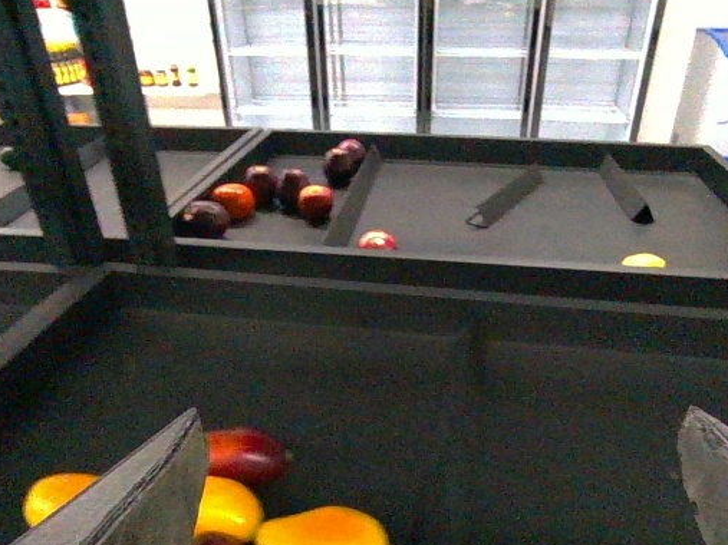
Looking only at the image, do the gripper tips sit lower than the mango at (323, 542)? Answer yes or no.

no

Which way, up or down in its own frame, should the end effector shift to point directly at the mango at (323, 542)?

down

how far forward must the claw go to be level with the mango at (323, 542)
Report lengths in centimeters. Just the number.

24

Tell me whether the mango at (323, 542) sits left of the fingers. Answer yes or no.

yes

